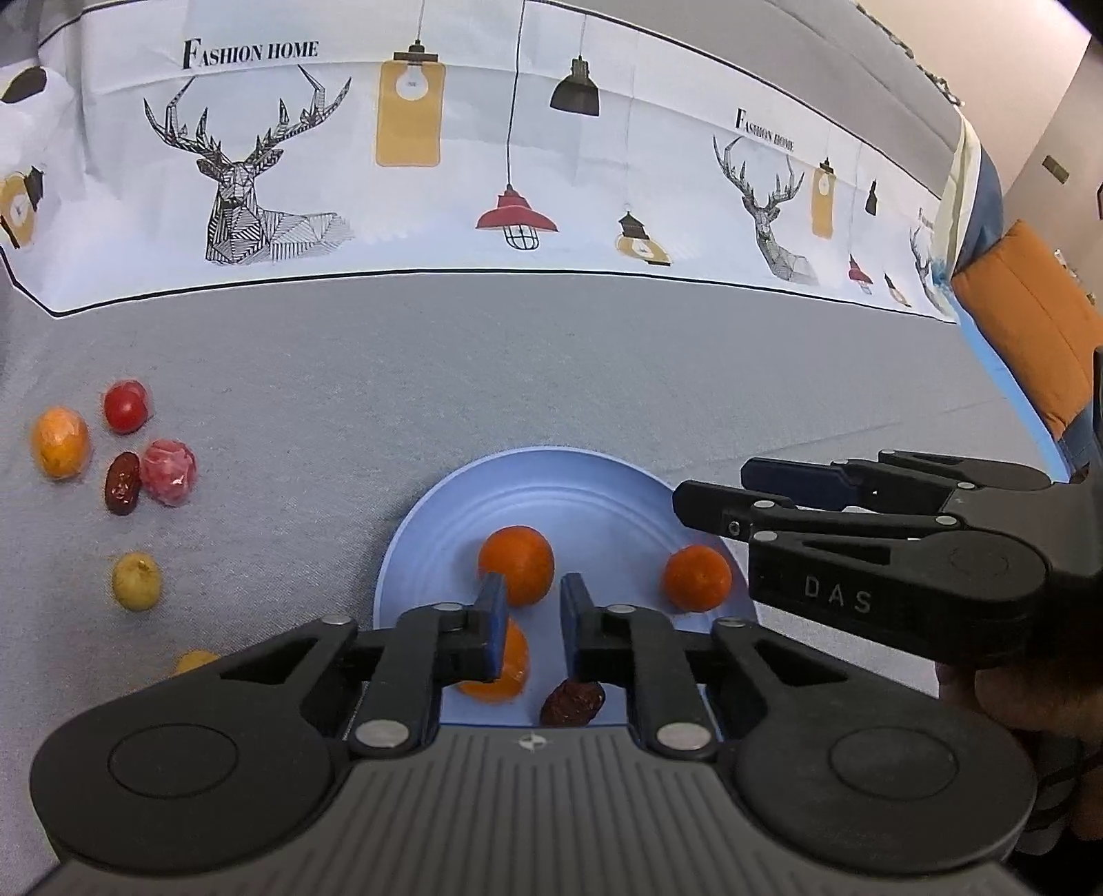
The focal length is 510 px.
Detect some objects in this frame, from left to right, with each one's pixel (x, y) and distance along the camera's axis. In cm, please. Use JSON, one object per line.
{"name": "dried red date", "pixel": [123, 484], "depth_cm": 19.7}
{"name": "red cherry tomato", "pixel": [126, 409], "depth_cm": 21.5}
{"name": "green-yellow fruit", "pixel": [136, 582], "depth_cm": 17.2}
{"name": "pink wrapped candy", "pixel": [168, 469], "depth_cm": 20.4}
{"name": "green-yellow fruit", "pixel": [192, 659], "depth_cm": 16.5}
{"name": "orange fruit", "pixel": [513, 678], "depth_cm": 20.2}
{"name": "orange fruit", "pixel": [522, 555], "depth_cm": 23.0}
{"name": "dried red date", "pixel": [573, 703], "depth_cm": 20.8}
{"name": "blue plate", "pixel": [609, 521], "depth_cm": 28.7}
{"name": "orange fruit", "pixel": [696, 578], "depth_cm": 25.4}

